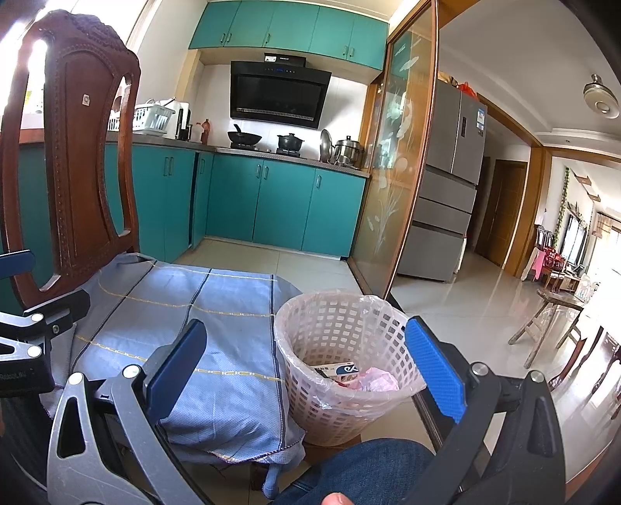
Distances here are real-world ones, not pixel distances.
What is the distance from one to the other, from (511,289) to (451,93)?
2.524m

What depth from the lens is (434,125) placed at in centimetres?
157.0

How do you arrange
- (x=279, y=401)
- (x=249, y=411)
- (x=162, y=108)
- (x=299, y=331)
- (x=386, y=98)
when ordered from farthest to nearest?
(x=386, y=98), (x=162, y=108), (x=299, y=331), (x=279, y=401), (x=249, y=411)

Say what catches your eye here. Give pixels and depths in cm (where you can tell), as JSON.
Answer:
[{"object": "wooden stool", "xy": [561, 297]}, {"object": "crumpled pink wrapper", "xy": [375, 381], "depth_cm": 38.7}, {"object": "pale pink mesh wastebasket", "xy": [342, 365]}]

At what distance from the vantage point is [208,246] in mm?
1829

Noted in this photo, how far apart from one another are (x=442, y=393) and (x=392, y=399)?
0.732 ft

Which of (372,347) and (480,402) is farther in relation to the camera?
(372,347)

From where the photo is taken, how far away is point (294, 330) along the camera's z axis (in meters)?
0.426

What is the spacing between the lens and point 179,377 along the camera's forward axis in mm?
78

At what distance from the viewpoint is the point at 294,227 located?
6.474 feet

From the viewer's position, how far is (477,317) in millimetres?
1509

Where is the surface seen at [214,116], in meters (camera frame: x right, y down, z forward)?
(-0.970, -1.397, 2.047)

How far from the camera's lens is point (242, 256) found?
70.09 inches

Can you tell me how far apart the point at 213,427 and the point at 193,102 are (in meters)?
2.671

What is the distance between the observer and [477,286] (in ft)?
7.066

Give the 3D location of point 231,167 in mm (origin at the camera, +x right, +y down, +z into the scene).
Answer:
(-615, -682, 1771)

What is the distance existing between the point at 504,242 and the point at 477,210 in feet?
2.901

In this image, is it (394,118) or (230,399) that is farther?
(394,118)
